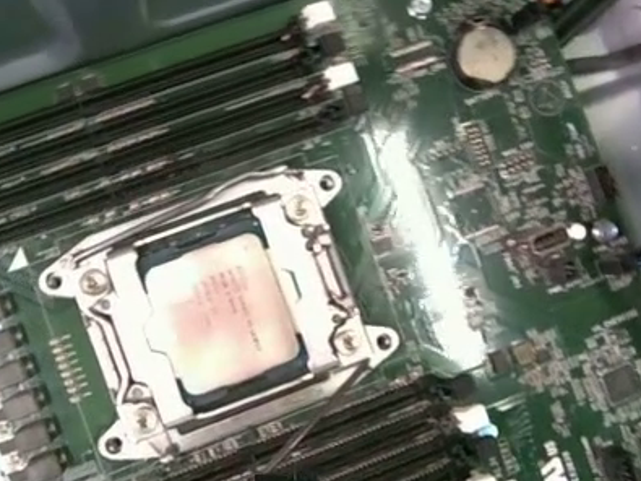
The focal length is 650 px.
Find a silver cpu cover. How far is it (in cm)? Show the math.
Location: (119, 340)
Opposite edges: (98, 358), (343, 265)
Apparent size = sqrt((343 - 98)^2 + (358 - 265)^2) = 262 px
Physical size ≈ 8.4 cm
Distance from the camera = focal length * physical size / apparent size = 650 * 8.4 / 262 = 20.8 cm
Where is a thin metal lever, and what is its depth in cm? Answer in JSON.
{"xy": [304, 429], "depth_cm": 21.0}
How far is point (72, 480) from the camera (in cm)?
20.4
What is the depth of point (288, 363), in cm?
20.8
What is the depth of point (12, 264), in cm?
20.5
